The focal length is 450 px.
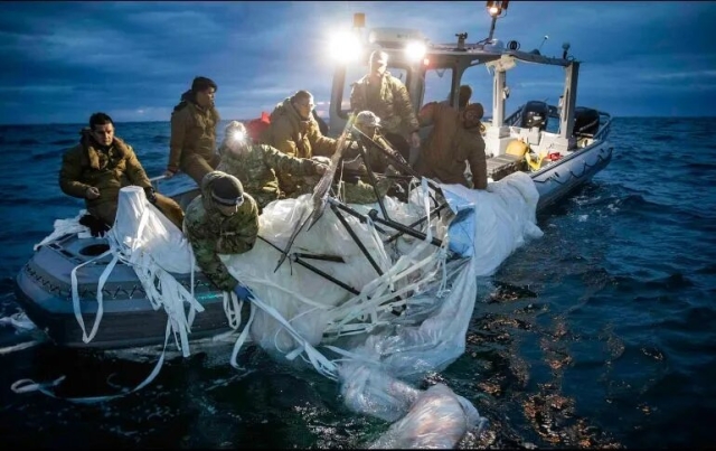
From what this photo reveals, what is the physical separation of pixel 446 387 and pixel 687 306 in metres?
4.42

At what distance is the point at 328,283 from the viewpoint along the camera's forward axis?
15.8 feet

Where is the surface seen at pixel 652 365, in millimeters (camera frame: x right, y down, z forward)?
(3251, 1542, 4930)

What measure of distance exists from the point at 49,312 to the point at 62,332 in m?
0.22

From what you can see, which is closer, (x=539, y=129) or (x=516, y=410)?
(x=516, y=410)

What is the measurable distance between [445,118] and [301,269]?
12.3ft

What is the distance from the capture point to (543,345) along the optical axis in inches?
209

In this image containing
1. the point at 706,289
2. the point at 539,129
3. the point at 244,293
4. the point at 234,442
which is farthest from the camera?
the point at 539,129

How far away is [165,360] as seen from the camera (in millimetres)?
4848

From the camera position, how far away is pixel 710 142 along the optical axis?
28688 millimetres

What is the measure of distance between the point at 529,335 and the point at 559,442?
1.88m

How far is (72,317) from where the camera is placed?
416 cm

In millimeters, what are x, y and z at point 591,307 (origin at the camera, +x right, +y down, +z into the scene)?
(3288, 1151, 6301)

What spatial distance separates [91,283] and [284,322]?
6.10ft

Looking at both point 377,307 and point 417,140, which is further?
point 417,140

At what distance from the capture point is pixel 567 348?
17.2ft

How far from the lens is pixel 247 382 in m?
4.57

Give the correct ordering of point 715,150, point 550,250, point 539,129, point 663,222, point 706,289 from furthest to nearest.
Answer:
point 715,150
point 539,129
point 663,222
point 550,250
point 706,289

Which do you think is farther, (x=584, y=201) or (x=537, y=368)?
(x=584, y=201)

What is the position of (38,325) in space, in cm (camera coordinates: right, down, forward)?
(-316, 98, 442)

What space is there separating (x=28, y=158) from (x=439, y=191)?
28.8 m

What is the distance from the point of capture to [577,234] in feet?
31.0

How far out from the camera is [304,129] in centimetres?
612
